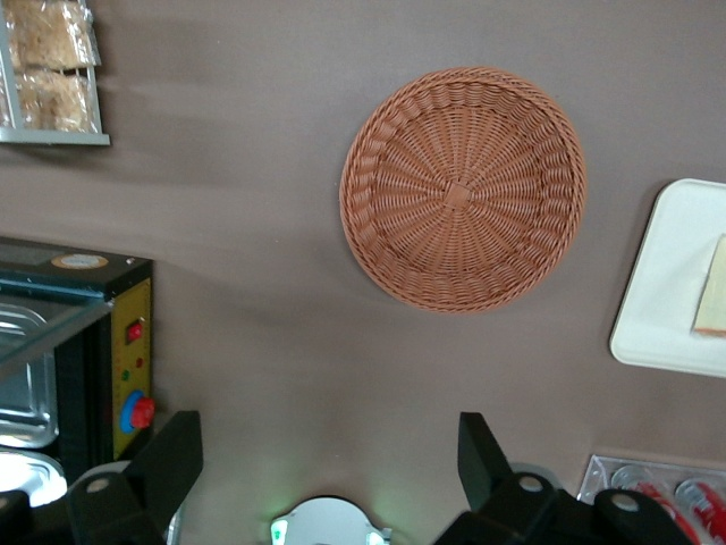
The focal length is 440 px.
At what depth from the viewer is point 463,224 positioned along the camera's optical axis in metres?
0.582

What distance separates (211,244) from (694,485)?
83.0 cm

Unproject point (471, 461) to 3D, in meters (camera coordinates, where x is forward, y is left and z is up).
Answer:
(0.128, -0.031, -0.054)

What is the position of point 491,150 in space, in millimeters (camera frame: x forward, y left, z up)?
(554, -158, 161)

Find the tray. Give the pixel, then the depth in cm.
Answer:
[670,295], 61.4 cm

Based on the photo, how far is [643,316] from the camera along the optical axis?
62.4 cm

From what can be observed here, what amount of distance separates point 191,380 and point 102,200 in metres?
0.288

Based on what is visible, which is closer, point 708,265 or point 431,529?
point 708,265

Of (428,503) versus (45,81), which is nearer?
(45,81)

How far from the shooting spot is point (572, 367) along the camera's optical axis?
25.64 inches

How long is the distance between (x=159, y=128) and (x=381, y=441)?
0.553m

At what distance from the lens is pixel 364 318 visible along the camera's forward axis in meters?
0.636

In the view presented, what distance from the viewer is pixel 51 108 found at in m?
0.521

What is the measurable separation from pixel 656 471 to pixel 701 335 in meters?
0.238

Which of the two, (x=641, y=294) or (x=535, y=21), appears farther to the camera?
(x=641, y=294)

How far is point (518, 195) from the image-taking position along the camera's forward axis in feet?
1.862

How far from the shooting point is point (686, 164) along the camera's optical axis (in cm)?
56.5

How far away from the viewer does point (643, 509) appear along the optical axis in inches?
3.66
